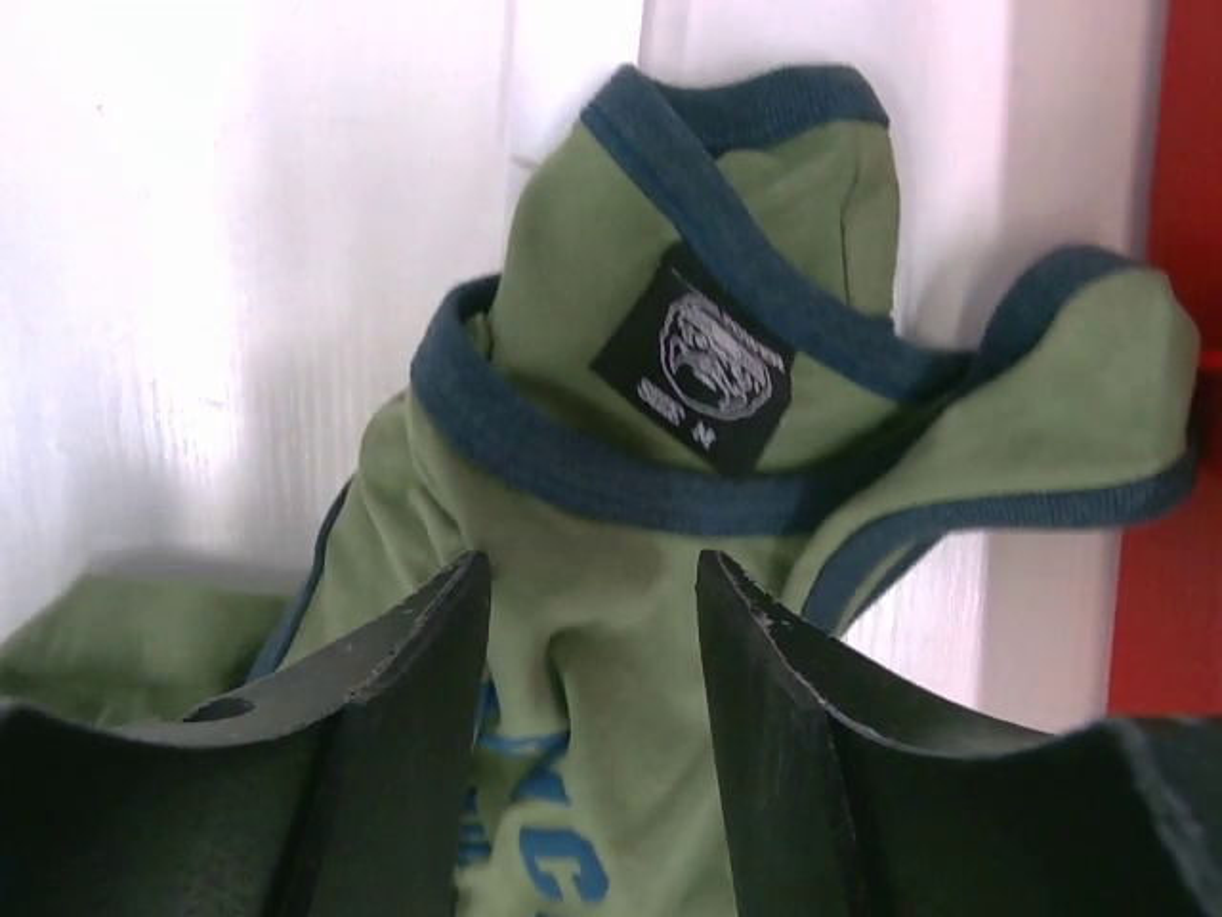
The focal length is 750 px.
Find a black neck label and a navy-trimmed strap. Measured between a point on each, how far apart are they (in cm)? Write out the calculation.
Black neck label: pixel (690, 354), depth ≈ 16.6 cm
Navy-trimmed strap: pixel (499, 430), depth ≈ 15.7 cm
Gap in the image plane ≈ 4.4 cm
Depth gap = 16.6 − 15.7 = 0.9 cm
Total distance = √(gap in the image plane² + depth gap²) = √(4.4² + 0.9²) = 4.5 cm
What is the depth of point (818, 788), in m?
0.069
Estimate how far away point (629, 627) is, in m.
0.178
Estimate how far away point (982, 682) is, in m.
0.217
